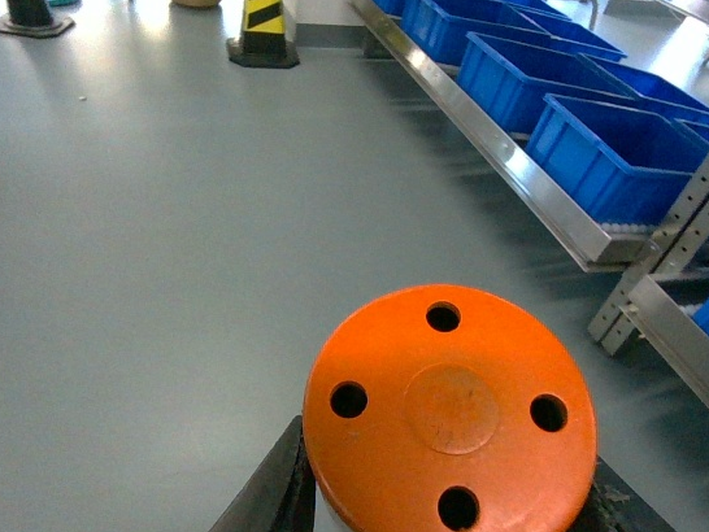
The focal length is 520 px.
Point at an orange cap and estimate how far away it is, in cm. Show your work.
Location: (449, 417)
Endpoints: (304, 430), (595, 430)
Size in the image = 595 - 304 = 291 px
Actual size ≈ 4.0 cm
Distance from the camera = focal length · actual size / size in the image = 520 · 4.0 / 291 = 7.1 cm
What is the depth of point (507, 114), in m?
1.531
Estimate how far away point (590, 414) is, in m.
0.072
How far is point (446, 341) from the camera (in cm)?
7.7
